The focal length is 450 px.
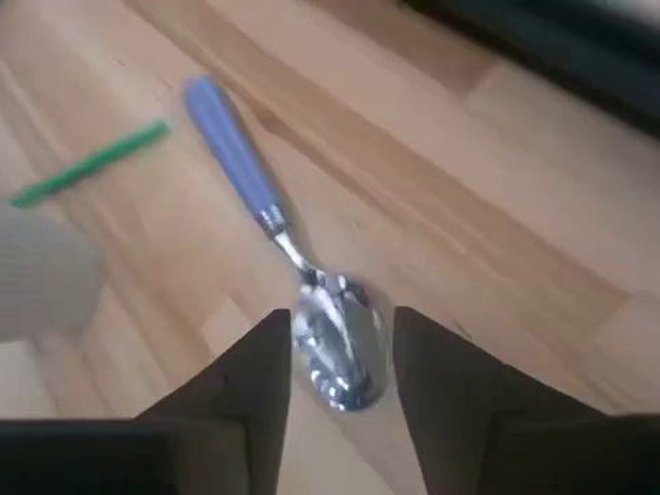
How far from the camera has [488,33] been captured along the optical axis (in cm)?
15.2

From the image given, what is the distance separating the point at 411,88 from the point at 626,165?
7.1cm

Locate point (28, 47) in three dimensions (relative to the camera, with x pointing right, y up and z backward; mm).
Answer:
(-201, 133, -283)

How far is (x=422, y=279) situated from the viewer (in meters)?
0.151

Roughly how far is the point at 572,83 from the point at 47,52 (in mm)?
295

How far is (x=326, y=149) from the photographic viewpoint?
0.570 ft

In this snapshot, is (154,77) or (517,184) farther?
(154,77)

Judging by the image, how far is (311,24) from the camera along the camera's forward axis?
0.185 metres

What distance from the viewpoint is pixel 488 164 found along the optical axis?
0.147 metres

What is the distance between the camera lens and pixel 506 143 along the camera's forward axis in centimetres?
14.6

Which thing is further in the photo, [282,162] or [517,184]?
[282,162]

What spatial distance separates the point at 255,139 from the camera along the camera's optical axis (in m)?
0.190

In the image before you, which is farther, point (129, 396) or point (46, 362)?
point (46, 362)

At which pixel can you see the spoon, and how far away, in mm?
[327,337], 154 mm

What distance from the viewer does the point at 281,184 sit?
0.593 feet

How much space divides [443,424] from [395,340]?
0.088 ft

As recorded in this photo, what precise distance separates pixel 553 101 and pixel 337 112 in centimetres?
7.4

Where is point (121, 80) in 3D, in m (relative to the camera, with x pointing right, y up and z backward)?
(-0.113, 0.091, -0.235)
